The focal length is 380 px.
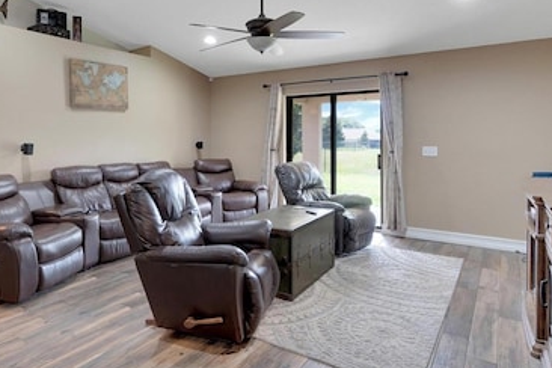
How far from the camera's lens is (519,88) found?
4.94 m

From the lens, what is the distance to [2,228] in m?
2.91

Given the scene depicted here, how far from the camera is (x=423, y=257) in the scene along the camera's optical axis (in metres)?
4.72

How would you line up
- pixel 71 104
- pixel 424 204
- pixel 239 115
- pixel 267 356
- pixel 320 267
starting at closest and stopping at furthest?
pixel 267 356 → pixel 320 267 → pixel 71 104 → pixel 424 204 → pixel 239 115

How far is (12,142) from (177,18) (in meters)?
2.49

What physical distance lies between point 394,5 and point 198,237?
123 inches

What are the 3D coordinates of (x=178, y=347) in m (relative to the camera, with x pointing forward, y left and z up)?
(2.59, 0.65, -1.04)

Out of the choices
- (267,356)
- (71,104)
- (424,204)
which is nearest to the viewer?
(267,356)

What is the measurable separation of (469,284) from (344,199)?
5.45 ft

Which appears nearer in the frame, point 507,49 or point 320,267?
point 320,267

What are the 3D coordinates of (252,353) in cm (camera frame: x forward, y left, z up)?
(259, 17, -104)

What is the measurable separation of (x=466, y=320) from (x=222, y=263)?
1.95 meters

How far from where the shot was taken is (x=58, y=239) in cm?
335

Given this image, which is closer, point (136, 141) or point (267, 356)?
point (267, 356)

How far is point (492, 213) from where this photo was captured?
5.24 m

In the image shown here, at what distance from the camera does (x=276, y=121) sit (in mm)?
6416

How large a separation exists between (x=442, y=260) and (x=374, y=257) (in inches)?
27.6

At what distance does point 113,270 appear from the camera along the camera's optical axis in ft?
12.9

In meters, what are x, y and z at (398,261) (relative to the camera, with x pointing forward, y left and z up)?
(4.52, -1.27, -0.79)

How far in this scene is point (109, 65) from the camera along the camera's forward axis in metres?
5.03

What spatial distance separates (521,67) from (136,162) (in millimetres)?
5217

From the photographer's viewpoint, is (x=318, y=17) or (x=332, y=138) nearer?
(x=318, y=17)

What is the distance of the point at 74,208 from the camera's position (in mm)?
3967
